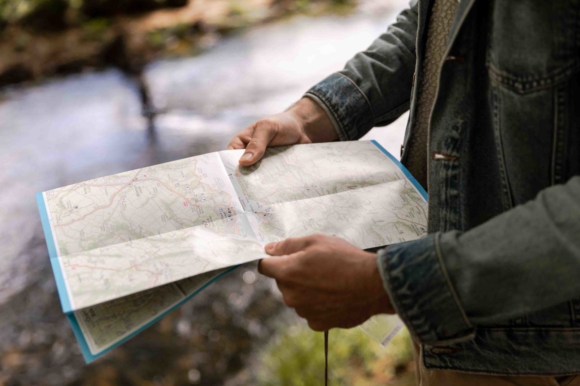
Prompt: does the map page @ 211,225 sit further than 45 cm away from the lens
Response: yes

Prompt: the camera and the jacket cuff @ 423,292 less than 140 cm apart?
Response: yes

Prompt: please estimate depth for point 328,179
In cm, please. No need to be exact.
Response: 80 cm

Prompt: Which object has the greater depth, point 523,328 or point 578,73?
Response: point 523,328

